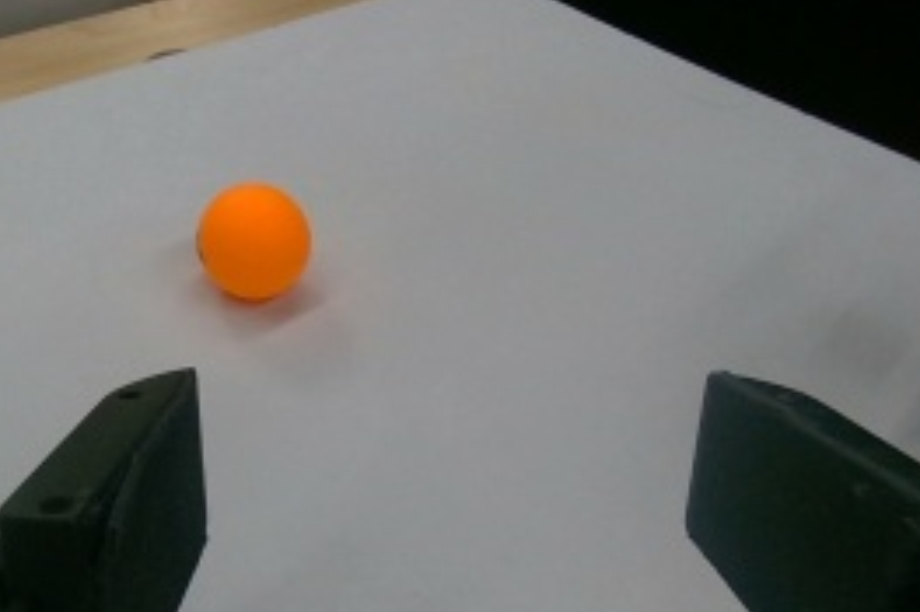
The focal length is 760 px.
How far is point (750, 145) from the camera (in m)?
0.41
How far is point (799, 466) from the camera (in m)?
0.08
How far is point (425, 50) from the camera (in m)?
0.44
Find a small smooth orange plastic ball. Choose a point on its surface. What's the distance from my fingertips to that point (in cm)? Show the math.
Where the fingertips would meet: pixel (439, 455), depth: about 11.2 cm
Small smooth orange plastic ball: pixel (253, 243), depth: about 25.7 cm
Ahead = object depth - fingertip depth = 25.7 - 11.2 = 14.5 cm
Right of the fingertips: about -4.9 cm
Down from the fingertips: about -6.3 cm
Distance = sqrt(ahead^2 + right^2 + down^2) = sqrt(14.5^2 + (-4.9)^2 + (-6.3)^2) = 16.6 cm
